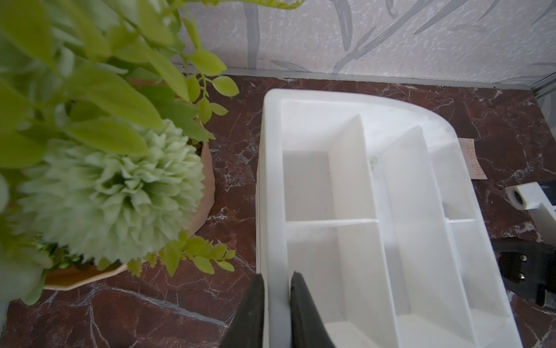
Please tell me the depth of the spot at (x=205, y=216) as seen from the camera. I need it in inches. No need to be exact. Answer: ~12 in
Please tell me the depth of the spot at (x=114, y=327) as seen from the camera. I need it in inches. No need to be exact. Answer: ~11 in
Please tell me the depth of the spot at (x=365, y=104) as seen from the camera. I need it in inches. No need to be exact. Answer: ~5 in
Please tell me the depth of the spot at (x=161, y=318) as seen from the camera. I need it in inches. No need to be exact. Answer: ~12 in
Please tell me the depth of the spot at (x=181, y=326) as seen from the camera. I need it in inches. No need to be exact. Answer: ~12 in
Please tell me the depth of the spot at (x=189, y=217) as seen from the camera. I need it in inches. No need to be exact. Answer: ~4 in
